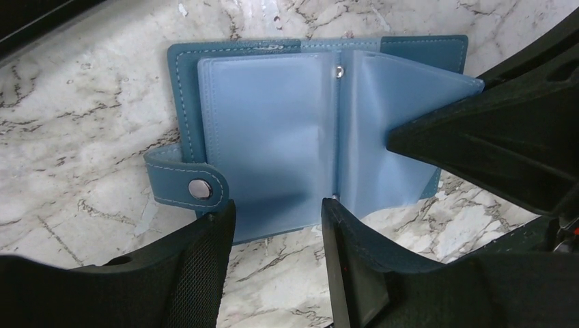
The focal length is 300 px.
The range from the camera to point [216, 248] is 11 centimetres.
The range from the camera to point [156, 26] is 12 centimetres.
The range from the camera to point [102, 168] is 13 centimetres.
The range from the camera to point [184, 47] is 12 centimetres.
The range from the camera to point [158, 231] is 15 centimetres.
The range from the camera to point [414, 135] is 15 centimetres.
